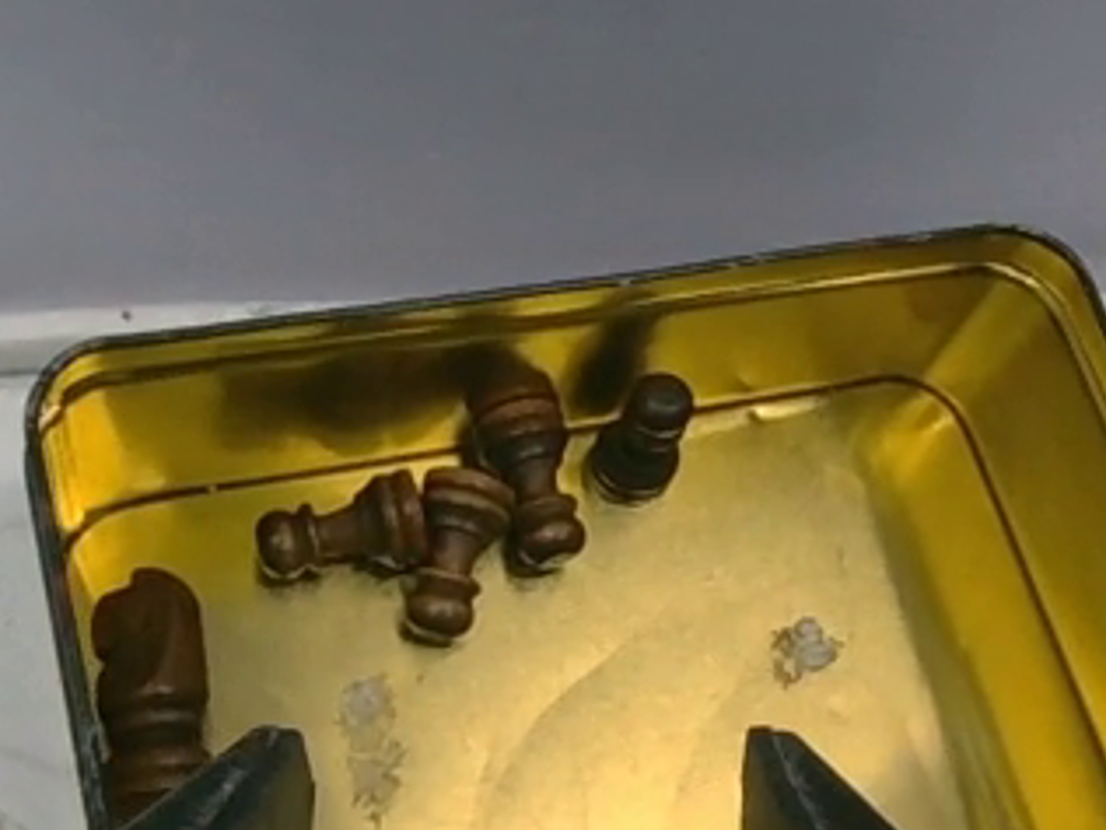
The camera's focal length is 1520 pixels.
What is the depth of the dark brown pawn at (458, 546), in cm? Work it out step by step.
Actual span ≈ 2.9 cm
Edges: (442, 643), (472, 470)
Apparent span = √((472 − 442)² + (643 − 470)²) = 176 px
Distance from the camera = focal length × actual span ÷ apparent span = 1520 × 2.9 ÷ 176 = 25.0 cm
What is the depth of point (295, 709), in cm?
24.8
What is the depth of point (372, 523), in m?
0.26
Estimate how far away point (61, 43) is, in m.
0.22
